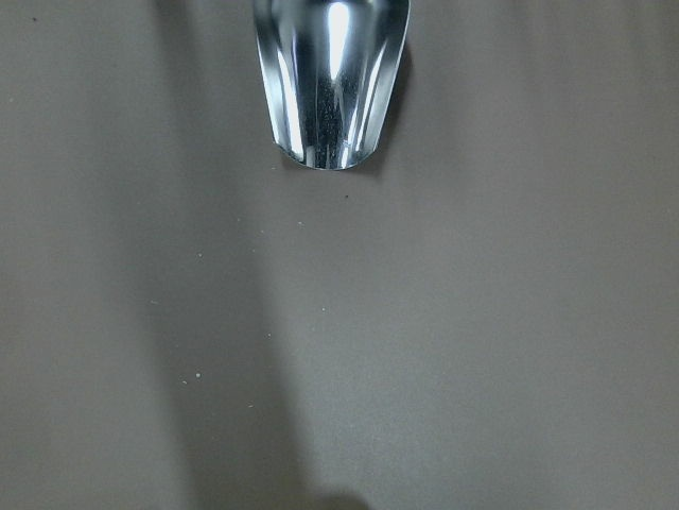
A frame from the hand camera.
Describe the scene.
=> A shiny, curved metal piece that looks like the end of a scoop extends into view from the top edge. Below it is a plain grey-brown surface with small specks scattered on it. Soft shadows fall across the surface, and a dark rounded shape shows at the bottom edge.
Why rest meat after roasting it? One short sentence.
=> Resting helps the meat keep its juices when it is cut.
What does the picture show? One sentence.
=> The picture shows a shiny metal scoop-like tip over a mostly bare, grey-brown surface.
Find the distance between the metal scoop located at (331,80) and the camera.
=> 32.1 cm
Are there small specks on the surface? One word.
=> Yes
